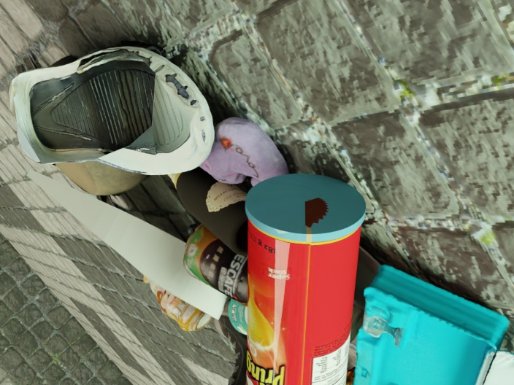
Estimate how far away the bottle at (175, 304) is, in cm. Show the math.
Edge pixels: (143, 279), (211, 320)
Real size parallel to the image plane: about 11.2 cm
Size in the image = sqrt((211 - 143)^2 + (320 - 279)^2) = 79 px
Focal length: about 670 px
Depth = focal length * real size / size in the image = 670 * 11.2 / 79 = 95.0 cm
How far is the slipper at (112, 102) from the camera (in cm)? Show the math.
Edge pixels: (11, 110), (211, 111)
Real size parallel to the image plane: about 17.7 cm
Size in the image = sqrt((211 - 11)^2 + (111 - 110)^2) = 200 px
Depth = focal length * real size / size in the image = 670 * 17.7 / 200 = 59.3 cm
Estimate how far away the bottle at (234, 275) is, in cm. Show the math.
Edge pixels: (189, 236), (370, 281)
Real size parallel to the image plane: about 16.6 cm
Size in the image = sqrt((370 - 189)^2 + (281 - 236)^2) = 187 px
Depth = focal length * real size / size in the image = 670 * 16.6 / 187 = 59.5 cm
